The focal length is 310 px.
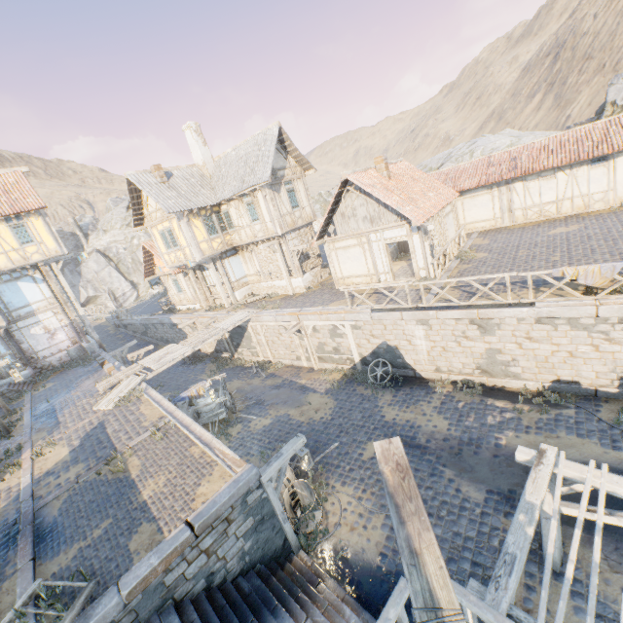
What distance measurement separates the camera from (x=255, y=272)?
22703mm

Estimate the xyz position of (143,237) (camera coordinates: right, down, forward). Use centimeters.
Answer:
(-2901, -1286, 5381)

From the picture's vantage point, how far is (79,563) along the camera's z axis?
642 centimetres

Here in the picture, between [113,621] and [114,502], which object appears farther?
[114,502]

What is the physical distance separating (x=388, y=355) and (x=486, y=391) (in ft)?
13.6

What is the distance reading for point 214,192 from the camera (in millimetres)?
20953

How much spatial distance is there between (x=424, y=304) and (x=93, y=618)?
12.3 meters

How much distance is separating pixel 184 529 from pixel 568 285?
532 inches

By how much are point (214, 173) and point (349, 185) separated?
11.1m

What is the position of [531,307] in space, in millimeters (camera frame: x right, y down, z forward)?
(7272, -144, 10273)

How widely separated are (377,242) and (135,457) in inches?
537

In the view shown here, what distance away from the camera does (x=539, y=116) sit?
50031 mm

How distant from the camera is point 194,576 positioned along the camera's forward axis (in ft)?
21.2

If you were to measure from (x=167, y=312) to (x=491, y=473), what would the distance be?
2635 centimetres

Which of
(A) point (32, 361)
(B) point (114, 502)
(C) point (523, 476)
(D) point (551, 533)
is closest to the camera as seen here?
(D) point (551, 533)

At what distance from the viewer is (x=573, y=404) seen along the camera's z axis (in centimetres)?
1022

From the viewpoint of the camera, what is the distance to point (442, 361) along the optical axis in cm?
1305

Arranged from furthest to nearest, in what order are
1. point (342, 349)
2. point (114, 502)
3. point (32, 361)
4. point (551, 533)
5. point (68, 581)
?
point (32, 361), point (342, 349), point (114, 502), point (68, 581), point (551, 533)

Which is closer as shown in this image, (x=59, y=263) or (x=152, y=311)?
(x=59, y=263)

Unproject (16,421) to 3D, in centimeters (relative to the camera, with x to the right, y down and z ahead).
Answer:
(-1373, 513, 1448)

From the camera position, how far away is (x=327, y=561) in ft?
26.6

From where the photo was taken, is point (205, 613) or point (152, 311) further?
point (152, 311)

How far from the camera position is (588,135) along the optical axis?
17781 mm
